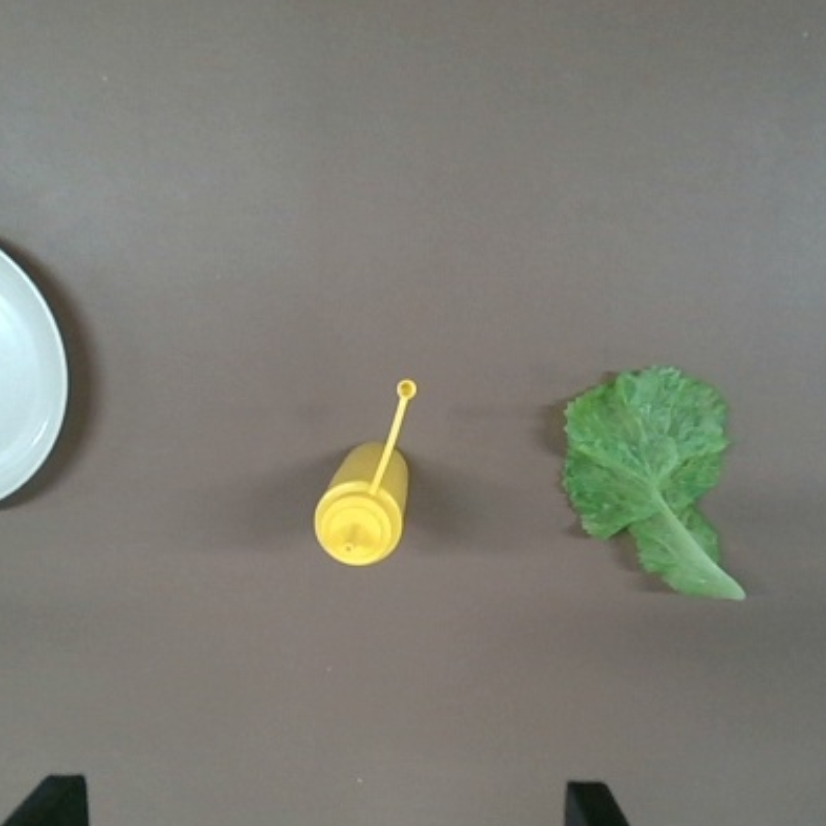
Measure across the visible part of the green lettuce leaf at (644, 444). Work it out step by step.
True size ≈ 13.9 cm
Edges: (637, 372), (658, 574)
Apparent size = √((658 - 637)² + (574 - 372)²) = 203 px
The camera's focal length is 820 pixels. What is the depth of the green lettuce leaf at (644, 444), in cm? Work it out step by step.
Depth = focal length · true size / apparent size = 820 · 13.9 / 203 = 56.1 cm
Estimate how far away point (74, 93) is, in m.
0.52
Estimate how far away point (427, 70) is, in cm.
51.1
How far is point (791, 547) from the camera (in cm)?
57.4
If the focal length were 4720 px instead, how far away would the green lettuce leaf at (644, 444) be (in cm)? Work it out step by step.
Depth = focal length · true size / apparent size = 4720 · 13.9 / 203 = 323.2 cm
